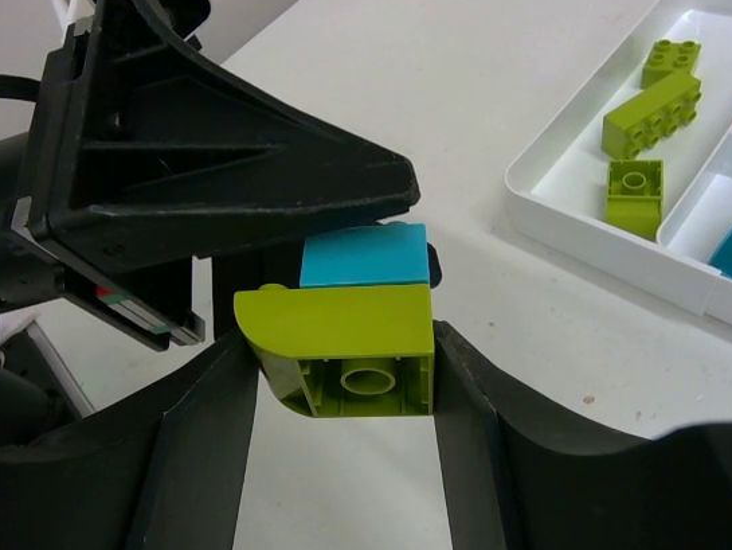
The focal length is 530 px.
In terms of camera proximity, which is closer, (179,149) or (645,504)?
(645,504)

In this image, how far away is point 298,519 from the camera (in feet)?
0.972

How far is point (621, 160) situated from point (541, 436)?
1.029 ft

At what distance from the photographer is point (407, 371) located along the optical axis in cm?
13.4

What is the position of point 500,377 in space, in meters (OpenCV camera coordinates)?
(0.025, 0.019, 0.100)

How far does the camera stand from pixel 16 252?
0.536 ft

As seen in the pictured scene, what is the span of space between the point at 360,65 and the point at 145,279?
431 millimetres

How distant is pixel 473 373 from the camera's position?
0.103 meters

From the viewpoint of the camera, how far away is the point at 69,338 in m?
0.432

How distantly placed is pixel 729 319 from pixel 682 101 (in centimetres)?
15.5

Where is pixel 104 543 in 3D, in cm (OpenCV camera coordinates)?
(-3.1, 3.2, 6.2)

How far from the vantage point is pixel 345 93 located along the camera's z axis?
507mm

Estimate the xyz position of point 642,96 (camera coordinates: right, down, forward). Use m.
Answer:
(0.184, -0.119, 0.349)

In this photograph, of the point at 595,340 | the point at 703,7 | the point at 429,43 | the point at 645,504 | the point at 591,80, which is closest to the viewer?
the point at 645,504

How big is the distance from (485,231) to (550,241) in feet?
0.152

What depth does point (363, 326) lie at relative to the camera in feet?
0.395

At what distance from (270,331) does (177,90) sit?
0.253 ft

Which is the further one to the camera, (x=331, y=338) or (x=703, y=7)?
(x=703, y=7)

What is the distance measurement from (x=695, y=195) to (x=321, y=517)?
0.285m

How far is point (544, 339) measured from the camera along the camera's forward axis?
12.29 inches

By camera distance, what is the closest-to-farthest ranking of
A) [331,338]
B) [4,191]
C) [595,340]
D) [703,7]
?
[331,338] → [4,191] → [595,340] → [703,7]

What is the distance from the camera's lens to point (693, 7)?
42.2 cm

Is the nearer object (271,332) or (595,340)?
(271,332)
